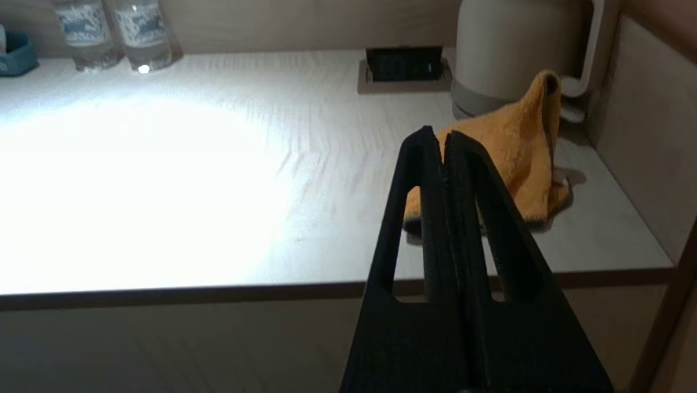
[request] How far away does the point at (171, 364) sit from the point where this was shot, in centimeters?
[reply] Approx. 47.1 centimeters.
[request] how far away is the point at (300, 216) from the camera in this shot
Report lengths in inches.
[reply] Approx. 19.0 inches.
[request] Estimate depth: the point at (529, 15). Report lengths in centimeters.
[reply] Approx. 48.6 centimeters.
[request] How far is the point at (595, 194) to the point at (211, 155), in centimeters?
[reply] Approx. 40.9 centimeters.
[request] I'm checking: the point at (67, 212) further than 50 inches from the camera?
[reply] No.
